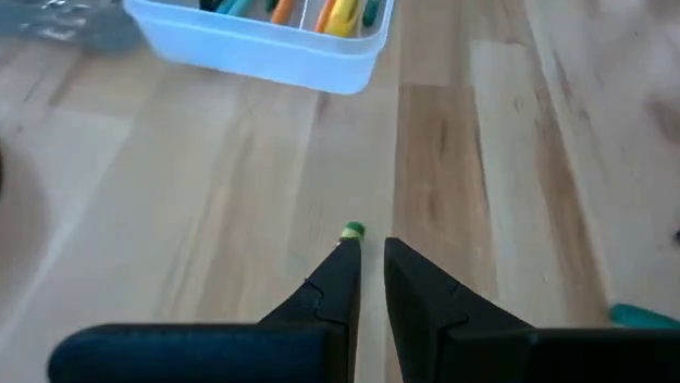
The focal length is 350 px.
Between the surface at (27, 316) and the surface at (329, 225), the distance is 5 inches.
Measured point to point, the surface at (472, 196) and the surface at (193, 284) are 5 inches apart.
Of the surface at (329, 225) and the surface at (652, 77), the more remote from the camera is the surface at (652, 77).
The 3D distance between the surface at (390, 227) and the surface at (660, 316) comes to 4 inches.
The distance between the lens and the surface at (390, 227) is 6 inches.
